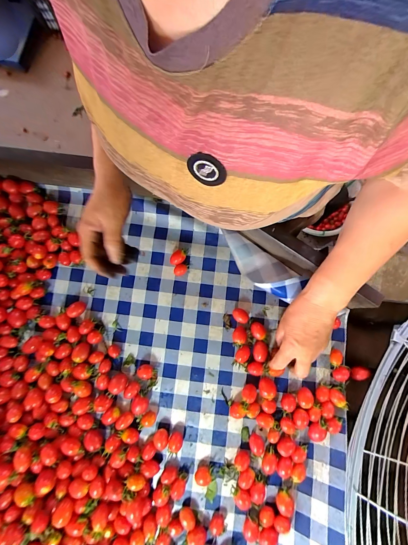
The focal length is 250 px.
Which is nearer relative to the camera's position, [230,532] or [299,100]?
[299,100]

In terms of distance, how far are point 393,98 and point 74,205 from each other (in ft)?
1.61

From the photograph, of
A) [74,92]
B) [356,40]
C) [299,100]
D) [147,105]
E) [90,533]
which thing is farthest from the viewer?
[74,92]

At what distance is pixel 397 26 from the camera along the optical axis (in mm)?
113

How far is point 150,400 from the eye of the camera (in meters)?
0.44

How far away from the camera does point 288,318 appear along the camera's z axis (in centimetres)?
37.9

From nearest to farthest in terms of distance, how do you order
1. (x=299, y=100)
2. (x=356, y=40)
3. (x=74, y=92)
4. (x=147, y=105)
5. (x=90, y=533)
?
(x=356, y=40), (x=299, y=100), (x=147, y=105), (x=90, y=533), (x=74, y=92)

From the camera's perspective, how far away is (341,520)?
1.191 ft

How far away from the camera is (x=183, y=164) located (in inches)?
9.04

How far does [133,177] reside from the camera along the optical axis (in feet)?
0.96

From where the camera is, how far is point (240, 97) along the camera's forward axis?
0.17 meters

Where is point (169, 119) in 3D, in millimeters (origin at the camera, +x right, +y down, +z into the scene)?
(-29, -128, 209)

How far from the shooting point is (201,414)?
432 mm

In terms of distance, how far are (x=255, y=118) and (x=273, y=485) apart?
0.53m

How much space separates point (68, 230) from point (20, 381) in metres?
0.27

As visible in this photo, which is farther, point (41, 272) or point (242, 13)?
point (41, 272)

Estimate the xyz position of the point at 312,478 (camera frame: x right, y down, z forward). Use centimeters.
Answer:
(17.6, 33.5, 40.9)

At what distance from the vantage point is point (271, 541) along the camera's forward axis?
389mm

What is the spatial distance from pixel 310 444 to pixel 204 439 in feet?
0.59

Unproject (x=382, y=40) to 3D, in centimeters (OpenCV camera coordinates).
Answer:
(8.3, -10.8, 11.7)

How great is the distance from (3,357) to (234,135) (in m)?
0.51

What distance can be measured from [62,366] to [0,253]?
22.3 centimetres

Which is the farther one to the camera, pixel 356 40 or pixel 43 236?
pixel 43 236
